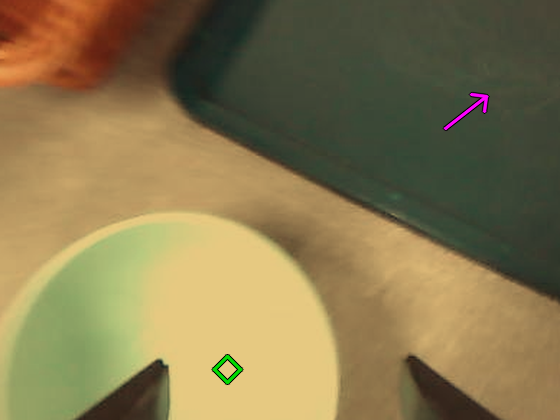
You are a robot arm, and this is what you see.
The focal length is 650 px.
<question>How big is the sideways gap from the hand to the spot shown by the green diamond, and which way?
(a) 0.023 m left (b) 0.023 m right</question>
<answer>a</answer>
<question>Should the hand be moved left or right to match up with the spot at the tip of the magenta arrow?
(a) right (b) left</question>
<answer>a</answer>
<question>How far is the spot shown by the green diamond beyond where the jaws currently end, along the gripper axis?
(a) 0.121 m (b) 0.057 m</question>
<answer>a</answer>
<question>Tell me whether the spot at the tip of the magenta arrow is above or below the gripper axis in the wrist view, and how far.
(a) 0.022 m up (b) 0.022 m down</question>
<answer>a</answer>
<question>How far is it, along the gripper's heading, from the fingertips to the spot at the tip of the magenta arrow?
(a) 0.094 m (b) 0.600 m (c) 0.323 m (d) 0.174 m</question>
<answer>d</answer>
